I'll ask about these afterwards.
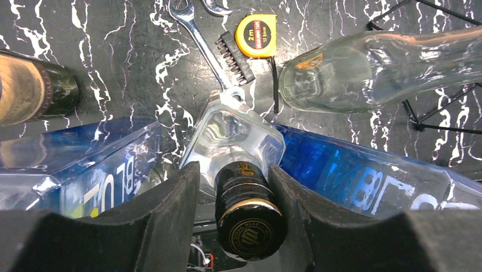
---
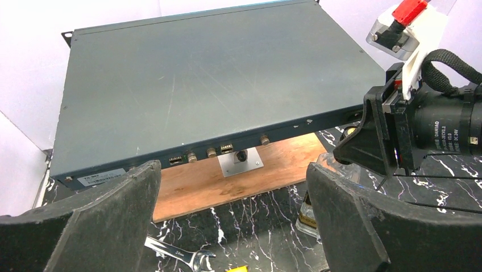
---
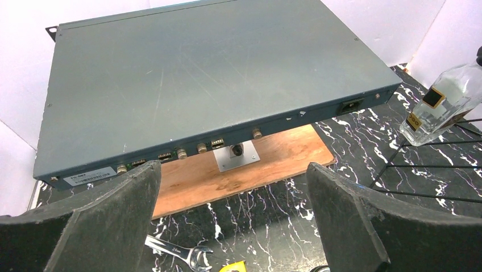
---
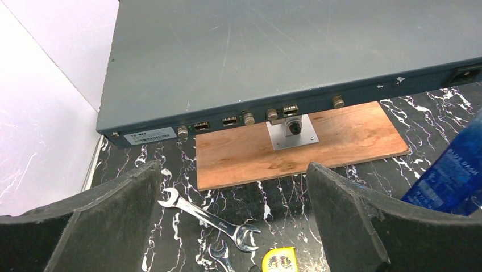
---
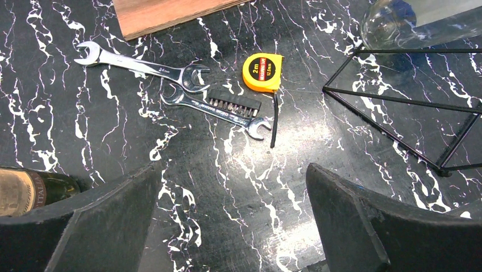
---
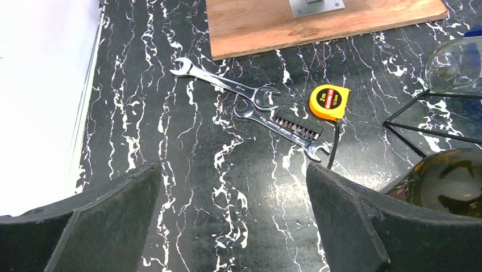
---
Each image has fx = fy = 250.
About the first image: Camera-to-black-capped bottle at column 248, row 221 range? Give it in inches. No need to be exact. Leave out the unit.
4

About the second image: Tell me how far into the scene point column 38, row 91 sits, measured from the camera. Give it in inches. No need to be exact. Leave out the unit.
22

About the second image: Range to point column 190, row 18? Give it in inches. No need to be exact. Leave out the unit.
17

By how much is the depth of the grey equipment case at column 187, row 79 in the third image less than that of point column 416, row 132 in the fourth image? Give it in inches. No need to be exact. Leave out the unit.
8

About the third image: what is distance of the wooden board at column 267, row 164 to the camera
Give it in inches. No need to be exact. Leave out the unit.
23

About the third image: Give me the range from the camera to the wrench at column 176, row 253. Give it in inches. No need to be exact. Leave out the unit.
19

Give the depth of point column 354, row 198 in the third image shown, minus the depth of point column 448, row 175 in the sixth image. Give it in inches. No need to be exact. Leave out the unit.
-3

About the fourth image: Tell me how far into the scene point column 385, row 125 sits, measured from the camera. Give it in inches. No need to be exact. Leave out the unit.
21

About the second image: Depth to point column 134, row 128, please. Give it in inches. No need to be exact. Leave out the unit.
11

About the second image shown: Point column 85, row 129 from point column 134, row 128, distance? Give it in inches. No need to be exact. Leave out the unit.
2

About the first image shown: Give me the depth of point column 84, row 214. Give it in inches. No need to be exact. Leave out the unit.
4

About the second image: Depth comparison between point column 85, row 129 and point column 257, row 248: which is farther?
point column 257, row 248

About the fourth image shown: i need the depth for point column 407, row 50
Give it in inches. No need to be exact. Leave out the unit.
9

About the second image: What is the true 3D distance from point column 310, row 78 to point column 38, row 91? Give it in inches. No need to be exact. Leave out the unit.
24

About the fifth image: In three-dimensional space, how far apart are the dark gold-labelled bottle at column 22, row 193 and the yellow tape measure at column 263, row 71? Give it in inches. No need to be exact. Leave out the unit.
13

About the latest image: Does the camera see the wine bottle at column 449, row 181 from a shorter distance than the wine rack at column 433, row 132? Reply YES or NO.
YES

